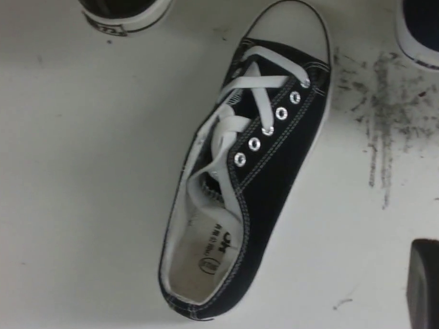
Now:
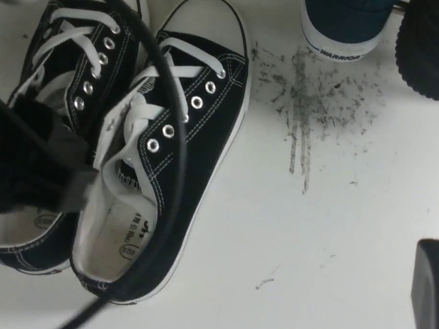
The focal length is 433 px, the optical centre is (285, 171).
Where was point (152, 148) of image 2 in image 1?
[239, 162]
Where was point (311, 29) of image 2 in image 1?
[407, 38]
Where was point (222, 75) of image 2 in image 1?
[306, 85]
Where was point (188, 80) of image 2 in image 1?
[273, 91]
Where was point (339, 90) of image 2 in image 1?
[424, 99]
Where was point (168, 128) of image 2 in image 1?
[254, 141]
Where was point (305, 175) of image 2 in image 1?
[385, 189]
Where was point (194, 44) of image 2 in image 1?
[280, 53]
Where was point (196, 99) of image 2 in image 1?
[281, 110]
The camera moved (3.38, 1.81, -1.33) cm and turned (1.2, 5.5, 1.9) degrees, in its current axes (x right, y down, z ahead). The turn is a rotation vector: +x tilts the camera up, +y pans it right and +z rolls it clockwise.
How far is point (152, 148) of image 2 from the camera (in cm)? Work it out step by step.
In image 1: (239, 162)
Lens distortion: small
With the camera's turn undone = (239, 162) rotated by (-1.2, -5.5, -1.9) degrees = (196, 173)
Disparity in x = 196 - 152 = 44 px
Pixels from centre = 196 - 285 = -89 px
Depth = (focal length * move right - pixels from centre * move ahead) / disparity = (433 * 3.38 - (-89) * (-1.33)) / 44 = (1463.54 - 118.37) / 44 = 1345.17 / 44 = 30.6 cm
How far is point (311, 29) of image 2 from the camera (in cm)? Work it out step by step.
In image 1: (407, 38)
Lens distortion: small
With the camera's turn undone = (407, 38) rotated by (-1.2, -5.5, -1.9) degrees = (358, 47)
Disparity in x = 358 - 311 = 47 px
Pixels from centre = 358 - 285 = 73 px
Depth = (focal length * move right - pixels from centre * move ahead) / disparity = (433 * 3.38 - 73 * (-1.33)) / 47 = (1463.54 - (-97.09)) / 47 = 1560.63 / 47 = 33.2 cm
